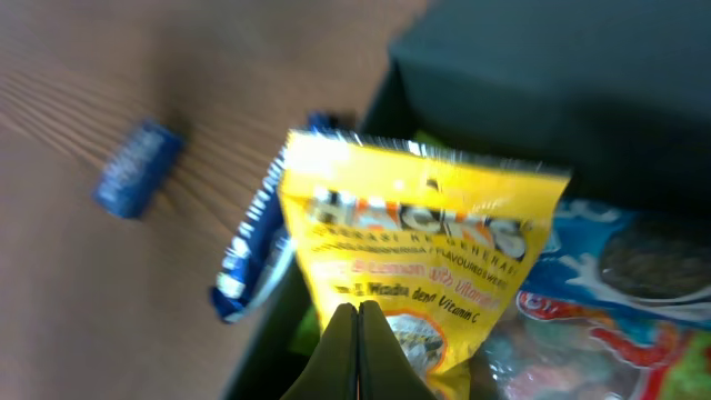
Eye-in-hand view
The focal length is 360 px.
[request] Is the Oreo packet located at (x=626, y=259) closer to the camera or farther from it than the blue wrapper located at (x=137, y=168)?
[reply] closer
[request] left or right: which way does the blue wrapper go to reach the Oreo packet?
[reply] right
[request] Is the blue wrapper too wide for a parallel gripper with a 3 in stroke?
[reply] No.
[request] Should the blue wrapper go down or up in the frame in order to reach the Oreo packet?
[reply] down
